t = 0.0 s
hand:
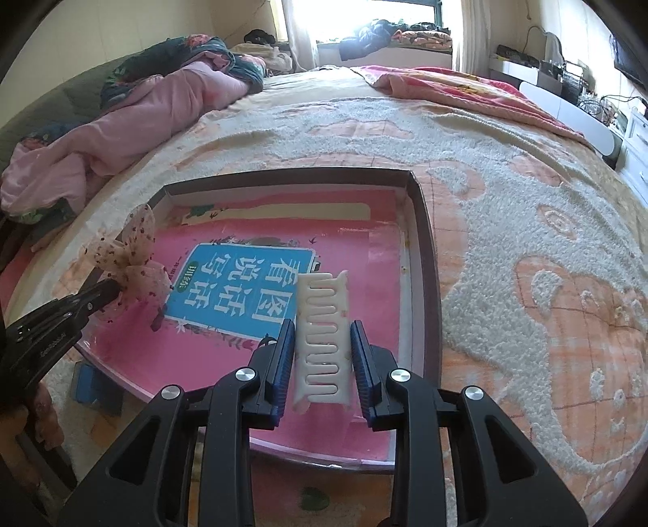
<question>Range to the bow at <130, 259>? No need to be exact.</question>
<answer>Around 169 millimetres</answer>
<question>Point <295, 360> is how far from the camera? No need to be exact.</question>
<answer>Around 104 millimetres</answer>
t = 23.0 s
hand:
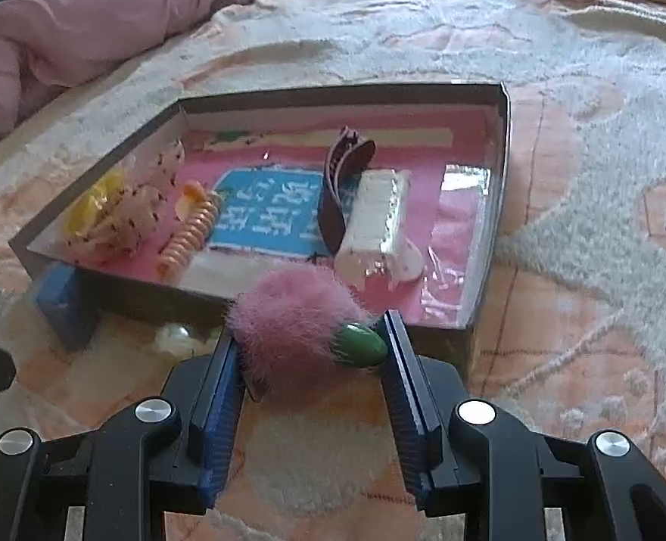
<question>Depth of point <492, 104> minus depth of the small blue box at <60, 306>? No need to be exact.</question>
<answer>Around 96 millimetres</answer>
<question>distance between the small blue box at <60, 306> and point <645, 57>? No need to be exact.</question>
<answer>Around 567 millimetres</answer>
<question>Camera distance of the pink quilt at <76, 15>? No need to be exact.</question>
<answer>Around 649 millimetres</answer>
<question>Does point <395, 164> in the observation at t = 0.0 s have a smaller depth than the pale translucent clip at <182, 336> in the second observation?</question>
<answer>No</answer>
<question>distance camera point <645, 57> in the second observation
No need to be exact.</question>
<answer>Around 380 millimetres</answer>
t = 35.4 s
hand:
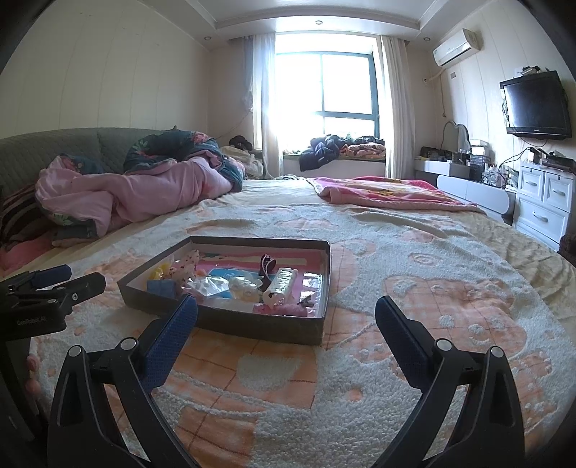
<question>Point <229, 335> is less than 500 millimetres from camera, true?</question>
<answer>Yes</answer>
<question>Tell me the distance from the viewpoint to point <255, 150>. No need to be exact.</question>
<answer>Around 2616 millimetres</answer>
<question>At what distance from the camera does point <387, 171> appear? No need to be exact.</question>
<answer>Around 2594 millimetres</answer>
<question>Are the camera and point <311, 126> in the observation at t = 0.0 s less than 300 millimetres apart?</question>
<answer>No</answer>
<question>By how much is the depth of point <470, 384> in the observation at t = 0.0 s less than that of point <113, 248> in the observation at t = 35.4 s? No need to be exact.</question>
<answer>376 millimetres</answer>
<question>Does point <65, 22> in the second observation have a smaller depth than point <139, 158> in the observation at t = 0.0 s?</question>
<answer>No</answer>
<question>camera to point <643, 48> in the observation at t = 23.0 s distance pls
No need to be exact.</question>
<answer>Around 395 millimetres</answer>
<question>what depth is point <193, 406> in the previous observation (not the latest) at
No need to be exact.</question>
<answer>Around 87 millimetres</answer>
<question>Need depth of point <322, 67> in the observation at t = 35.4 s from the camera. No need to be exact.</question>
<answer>Around 2804 millimetres</answer>
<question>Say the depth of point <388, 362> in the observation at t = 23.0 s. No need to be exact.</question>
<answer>Around 105 millimetres</answer>
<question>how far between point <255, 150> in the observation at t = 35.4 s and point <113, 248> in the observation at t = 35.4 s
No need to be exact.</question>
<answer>Around 2397 millimetres</answer>
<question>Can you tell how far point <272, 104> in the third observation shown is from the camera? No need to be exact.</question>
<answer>Around 2461 millimetres</answer>
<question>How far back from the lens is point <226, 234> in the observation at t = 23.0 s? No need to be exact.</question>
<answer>Around 289 millimetres</answer>
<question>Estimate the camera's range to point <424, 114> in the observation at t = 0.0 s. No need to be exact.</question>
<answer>Around 409 millimetres</answer>
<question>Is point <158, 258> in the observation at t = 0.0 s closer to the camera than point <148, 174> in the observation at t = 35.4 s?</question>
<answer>Yes</answer>
